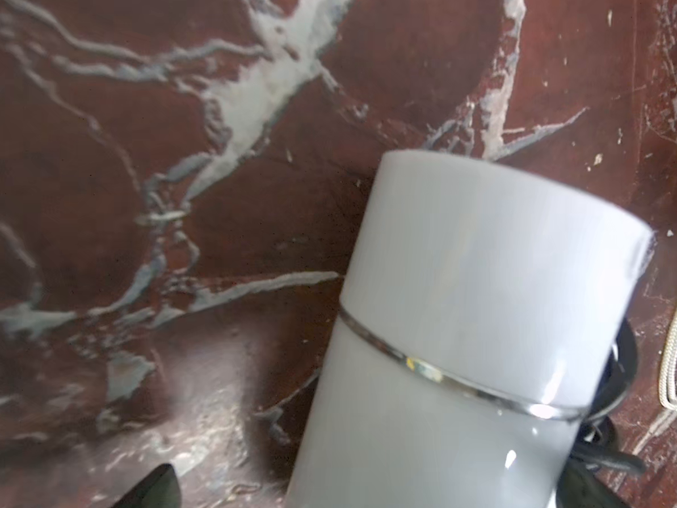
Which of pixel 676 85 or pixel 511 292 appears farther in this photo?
pixel 676 85

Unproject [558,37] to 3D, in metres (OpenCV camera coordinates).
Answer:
(0.082, -0.075, 0.138)

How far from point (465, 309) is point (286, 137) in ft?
0.223

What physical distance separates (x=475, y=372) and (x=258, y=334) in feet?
0.225

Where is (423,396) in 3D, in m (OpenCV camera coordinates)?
(0.017, 0.027, 0.076)

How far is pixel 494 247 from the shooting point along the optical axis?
0.071 meters

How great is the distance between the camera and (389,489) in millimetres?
79

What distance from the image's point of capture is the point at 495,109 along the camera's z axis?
13.4 centimetres

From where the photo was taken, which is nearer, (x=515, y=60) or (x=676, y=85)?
(x=515, y=60)

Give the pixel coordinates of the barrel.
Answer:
(472,306)

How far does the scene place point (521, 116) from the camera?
0.455ft

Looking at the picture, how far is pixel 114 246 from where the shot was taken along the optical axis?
0.101 m

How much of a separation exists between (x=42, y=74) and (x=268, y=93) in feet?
0.161

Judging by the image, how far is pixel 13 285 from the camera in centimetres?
9.5

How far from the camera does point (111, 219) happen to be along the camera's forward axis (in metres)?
0.099

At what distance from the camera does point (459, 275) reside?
0.073m

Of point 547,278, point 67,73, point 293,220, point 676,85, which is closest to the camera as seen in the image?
point 547,278
